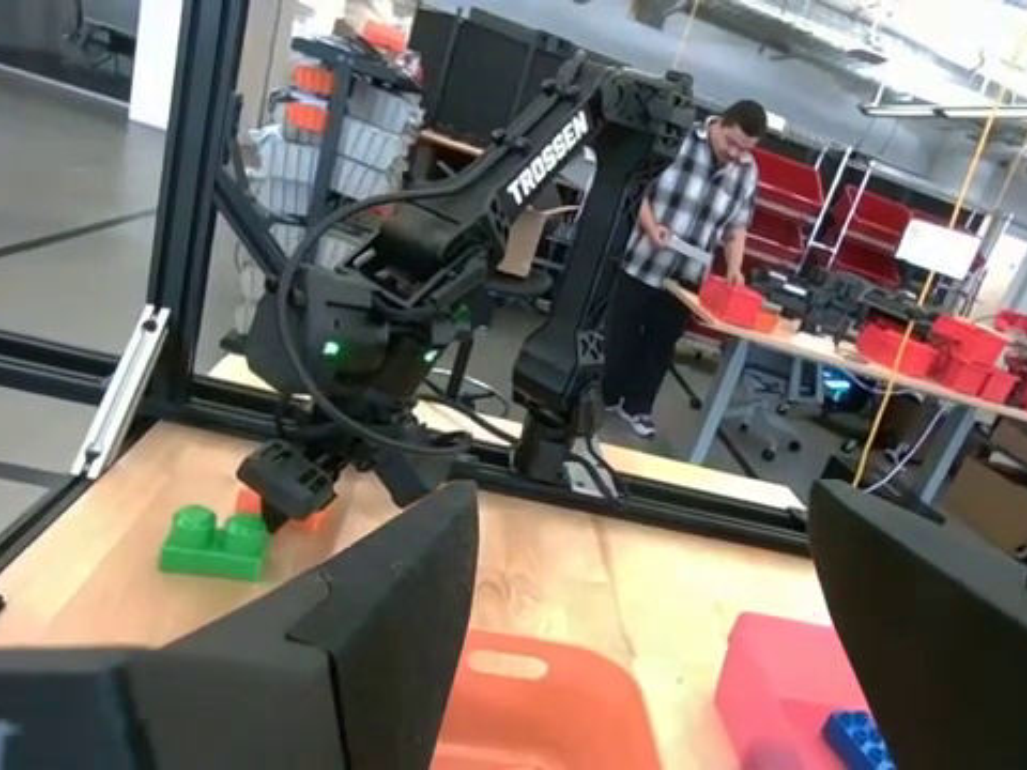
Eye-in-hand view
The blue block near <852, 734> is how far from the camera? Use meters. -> 0.484 m
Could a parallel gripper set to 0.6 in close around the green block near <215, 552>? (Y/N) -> N
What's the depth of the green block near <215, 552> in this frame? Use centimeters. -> 46.1 cm
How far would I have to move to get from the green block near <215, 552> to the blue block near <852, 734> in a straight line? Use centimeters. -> 45.7 cm
